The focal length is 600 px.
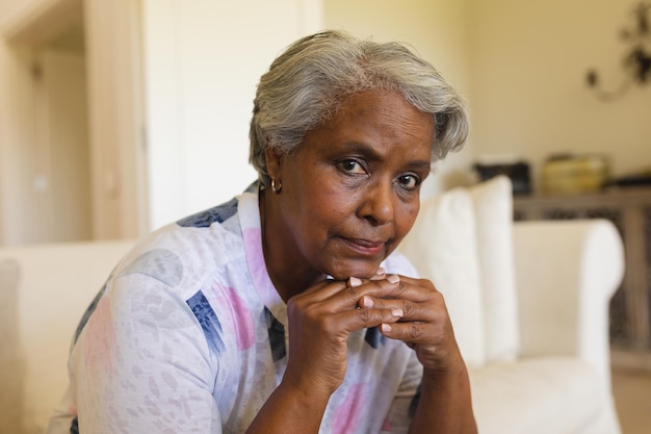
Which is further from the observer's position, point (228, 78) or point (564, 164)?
point (564, 164)

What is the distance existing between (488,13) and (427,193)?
4.96 feet

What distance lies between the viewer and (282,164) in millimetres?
833

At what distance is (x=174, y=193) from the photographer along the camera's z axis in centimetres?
243

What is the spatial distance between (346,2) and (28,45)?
201 centimetres

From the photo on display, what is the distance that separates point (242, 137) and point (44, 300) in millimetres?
1549

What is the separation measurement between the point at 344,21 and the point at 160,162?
1709 millimetres

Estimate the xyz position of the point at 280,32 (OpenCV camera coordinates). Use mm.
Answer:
(-208, -844, 2740)

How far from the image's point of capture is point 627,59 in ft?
12.2

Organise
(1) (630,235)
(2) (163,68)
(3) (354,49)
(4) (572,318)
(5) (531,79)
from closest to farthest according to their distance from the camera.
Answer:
1. (3) (354,49)
2. (4) (572,318)
3. (2) (163,68)
4. (1) (630,235)
5. (5) (531,79)

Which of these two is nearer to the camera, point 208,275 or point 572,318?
point 208,275

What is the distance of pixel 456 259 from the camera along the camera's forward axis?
5.43 feet

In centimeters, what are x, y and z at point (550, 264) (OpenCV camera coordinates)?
(68, 14, 180)

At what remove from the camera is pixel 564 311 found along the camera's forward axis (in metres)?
1.76

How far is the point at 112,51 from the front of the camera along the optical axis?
256cm

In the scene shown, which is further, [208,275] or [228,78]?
[228,78]

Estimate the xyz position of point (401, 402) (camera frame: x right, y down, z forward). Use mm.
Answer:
(135, 326, 1053)

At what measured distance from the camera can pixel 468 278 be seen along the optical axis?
1.66 meters

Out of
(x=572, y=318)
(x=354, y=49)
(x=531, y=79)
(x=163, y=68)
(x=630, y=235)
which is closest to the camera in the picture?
(x=354, y=49)

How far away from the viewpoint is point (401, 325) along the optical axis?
83 cm

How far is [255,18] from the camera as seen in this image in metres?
2.67

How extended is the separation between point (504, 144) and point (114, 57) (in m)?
2.88

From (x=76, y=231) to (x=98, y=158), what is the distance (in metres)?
1.67
